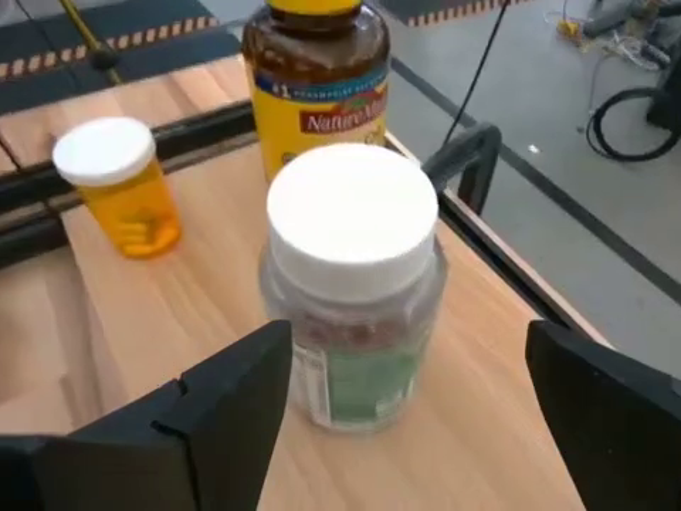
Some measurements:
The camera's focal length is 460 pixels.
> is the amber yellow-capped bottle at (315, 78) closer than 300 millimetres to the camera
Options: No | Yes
Yes
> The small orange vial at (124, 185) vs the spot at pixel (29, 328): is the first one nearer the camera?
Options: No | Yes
Yes
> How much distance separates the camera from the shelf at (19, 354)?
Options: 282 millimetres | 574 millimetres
282 millimetres
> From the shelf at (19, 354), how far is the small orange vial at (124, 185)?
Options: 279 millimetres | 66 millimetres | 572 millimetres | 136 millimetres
136 millimetres
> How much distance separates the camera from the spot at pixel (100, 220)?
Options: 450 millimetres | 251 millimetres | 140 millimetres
251 millimetres
